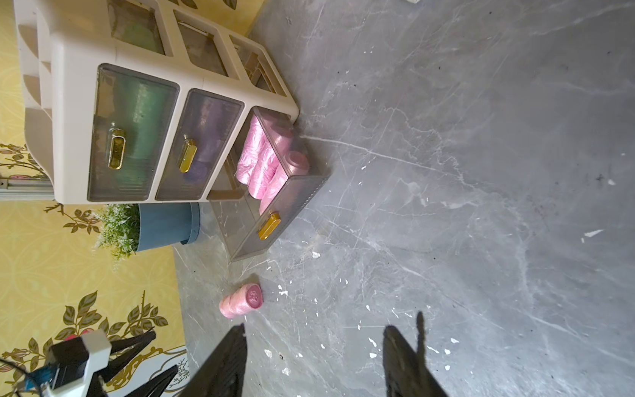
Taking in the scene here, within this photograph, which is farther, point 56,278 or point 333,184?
point 56,278

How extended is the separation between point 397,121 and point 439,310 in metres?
0.179

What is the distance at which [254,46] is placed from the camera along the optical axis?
0.405 m

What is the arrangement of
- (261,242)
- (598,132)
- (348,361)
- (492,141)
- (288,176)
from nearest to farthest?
1. (598,132)
2. (492,141)
3. (288,176)
4. (348,361)
5. (261,242)

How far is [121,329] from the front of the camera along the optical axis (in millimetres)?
689

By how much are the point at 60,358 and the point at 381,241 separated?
14.51 inches

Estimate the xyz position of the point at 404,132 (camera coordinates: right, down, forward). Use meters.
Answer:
(0.089, -0.064, 0.268)

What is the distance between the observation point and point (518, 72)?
0.204 meters

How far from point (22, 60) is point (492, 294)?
0.498 meters

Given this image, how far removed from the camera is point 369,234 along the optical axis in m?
0.297

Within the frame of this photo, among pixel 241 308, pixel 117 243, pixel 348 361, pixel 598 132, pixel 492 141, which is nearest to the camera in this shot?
pixel 598 132

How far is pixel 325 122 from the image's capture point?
13.51 inches

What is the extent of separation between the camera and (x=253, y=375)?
18.39 inches

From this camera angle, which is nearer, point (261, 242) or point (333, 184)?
point (333, 184)

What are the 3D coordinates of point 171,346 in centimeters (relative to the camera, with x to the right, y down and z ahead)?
(-43.4, 40.8, 74.3)

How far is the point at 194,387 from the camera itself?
0.217 ft

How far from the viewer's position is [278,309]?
415 millimetres

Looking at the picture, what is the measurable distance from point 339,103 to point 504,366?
291 mm

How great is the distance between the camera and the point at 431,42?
0.248 meters

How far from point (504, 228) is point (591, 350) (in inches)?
3.38

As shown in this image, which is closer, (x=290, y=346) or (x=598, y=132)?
(x=598, y=132)

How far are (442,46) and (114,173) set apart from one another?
15.05 inches

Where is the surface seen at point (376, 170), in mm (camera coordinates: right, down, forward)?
(67, -30, 290)
